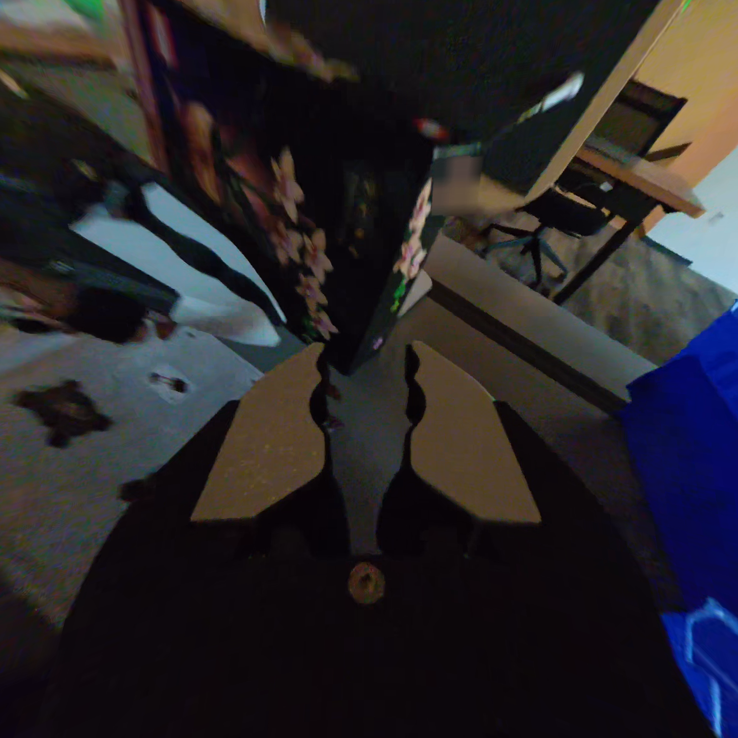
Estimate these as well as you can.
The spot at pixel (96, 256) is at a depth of 0.116 m.
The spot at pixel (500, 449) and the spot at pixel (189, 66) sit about 0.297 m from each other.
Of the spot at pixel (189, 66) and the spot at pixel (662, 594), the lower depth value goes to the spot at pixel (189, 66).
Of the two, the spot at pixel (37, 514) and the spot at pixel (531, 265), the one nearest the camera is the spot at pixel (37, 514).
